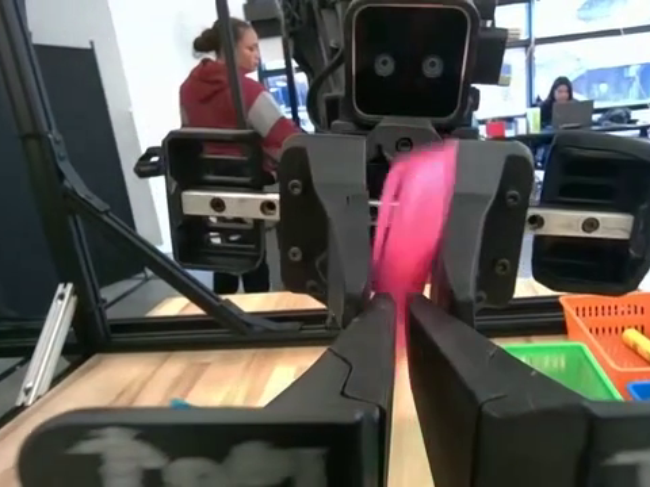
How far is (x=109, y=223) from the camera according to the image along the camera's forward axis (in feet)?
1.882

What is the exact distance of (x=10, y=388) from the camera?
0.573 metres

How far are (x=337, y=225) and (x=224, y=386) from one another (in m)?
0.441

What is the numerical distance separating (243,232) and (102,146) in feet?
11.603

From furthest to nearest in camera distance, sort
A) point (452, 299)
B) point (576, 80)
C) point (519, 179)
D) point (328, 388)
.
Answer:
point (576, 80) → point (519, 179) → point (452, 299) → point (328, 388)

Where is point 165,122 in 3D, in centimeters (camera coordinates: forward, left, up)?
(374.9, 130.1, 100.0)

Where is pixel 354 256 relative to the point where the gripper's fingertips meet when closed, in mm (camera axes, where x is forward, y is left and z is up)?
(8, 13, 14)

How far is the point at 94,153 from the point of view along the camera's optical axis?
324.0 cm

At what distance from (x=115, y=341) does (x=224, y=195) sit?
53.9 centimetres

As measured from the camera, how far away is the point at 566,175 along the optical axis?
0.159m

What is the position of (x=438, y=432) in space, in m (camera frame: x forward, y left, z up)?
(0.080, -0.021, -0.035)

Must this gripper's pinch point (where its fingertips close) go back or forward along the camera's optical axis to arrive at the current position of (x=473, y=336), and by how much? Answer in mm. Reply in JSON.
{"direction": "back", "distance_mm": 29}

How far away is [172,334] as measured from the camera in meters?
0.619

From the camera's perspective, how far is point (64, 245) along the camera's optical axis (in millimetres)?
588

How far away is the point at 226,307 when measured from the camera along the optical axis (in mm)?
588

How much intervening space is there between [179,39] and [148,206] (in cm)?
147.0

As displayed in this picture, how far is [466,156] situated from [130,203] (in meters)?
3.739

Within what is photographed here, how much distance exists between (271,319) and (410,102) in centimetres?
47.9

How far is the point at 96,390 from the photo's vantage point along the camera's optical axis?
0.542 m

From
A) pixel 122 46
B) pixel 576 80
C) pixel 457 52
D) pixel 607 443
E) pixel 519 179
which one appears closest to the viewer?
pixel 607 443

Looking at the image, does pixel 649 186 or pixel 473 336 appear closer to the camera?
pixel 473 336

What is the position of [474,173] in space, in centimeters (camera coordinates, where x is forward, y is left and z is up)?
(13.5, -4.7, 2.2)

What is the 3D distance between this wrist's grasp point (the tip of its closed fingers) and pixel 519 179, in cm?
6.6

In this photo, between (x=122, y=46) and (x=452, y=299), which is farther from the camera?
(x=122, y=46)

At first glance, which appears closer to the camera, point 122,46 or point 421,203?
point 421,203

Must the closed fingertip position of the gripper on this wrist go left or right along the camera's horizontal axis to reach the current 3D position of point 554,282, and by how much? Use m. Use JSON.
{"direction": "right", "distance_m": 0.070}

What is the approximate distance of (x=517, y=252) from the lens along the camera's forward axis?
0.146 m
